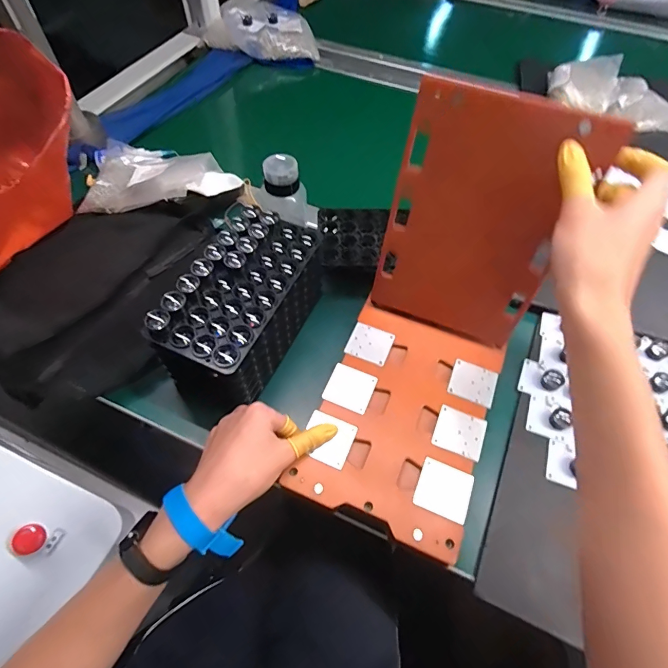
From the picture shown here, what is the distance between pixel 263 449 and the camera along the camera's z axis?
0.357 meters

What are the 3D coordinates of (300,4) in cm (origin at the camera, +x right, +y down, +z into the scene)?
(-8.5, -84.3, 103.0)

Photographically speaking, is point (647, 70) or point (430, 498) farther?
point (647, 70)

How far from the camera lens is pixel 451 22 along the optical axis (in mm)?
1148

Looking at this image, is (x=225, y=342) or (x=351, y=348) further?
(x=351, y=348)

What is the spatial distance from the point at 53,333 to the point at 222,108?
630mm

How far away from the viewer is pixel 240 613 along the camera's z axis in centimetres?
51.0

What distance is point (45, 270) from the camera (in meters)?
0.486

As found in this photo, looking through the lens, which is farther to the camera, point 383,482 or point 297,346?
point 297,346

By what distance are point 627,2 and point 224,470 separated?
56.45 inches

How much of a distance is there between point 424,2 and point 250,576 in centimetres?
144.4

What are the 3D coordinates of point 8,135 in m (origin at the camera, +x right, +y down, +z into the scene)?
(-0.416, -0.254, 0.515)

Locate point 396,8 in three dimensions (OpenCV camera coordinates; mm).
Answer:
(178, -918, 1137)

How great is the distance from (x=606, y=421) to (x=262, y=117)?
3.104 ft

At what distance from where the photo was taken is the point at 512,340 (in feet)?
1.620

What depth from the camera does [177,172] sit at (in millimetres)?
577

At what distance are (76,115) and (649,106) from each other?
3.287 feet

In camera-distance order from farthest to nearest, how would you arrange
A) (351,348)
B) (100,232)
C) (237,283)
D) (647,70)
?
1. (647,70)
2. (100,232)
3. (351,348)
4. (237,283)

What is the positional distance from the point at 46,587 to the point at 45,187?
0.457 meters

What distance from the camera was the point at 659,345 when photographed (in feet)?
1.580

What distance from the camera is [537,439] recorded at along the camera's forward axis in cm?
43.4

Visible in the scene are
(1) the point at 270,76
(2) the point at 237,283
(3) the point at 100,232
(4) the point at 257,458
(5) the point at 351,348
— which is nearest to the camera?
(4) the point at 257,458

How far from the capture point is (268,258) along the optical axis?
1.412 feet
